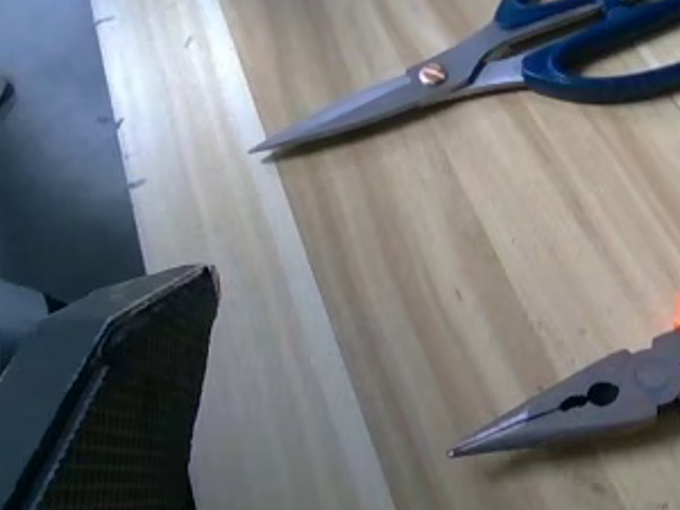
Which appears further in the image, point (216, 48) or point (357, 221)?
point (216, 48)

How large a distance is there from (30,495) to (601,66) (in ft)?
0.950

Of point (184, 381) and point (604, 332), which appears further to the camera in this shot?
point (604, 332)

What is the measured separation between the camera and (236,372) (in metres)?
0.292

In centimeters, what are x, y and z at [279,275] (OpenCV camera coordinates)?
(-2.0, 0.7, 30.6)

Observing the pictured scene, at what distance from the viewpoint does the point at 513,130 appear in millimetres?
311

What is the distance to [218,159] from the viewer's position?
34.2cm

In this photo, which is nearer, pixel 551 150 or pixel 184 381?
pixel 184 381

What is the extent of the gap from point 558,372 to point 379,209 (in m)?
0.087

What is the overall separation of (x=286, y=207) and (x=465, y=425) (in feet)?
0.346

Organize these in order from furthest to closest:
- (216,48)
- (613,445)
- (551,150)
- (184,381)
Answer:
(216,48) > (551,150) > (613,445) > (184,381)

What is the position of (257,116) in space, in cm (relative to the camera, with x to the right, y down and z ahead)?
(-3.1, -5.3, 34.8)

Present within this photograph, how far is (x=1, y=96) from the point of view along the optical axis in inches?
57.52

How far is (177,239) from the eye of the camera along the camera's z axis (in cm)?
32.7

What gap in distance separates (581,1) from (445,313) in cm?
13.3

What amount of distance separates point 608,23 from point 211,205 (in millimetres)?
159

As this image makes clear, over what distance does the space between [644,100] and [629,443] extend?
0.124 meters

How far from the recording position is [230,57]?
0.369m

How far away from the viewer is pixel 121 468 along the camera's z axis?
7.7 centimetres

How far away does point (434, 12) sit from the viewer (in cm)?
35.1

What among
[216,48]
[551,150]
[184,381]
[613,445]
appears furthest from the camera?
[216,48]

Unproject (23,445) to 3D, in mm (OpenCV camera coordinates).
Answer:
(-23, 14, 67)

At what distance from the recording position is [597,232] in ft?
0.921
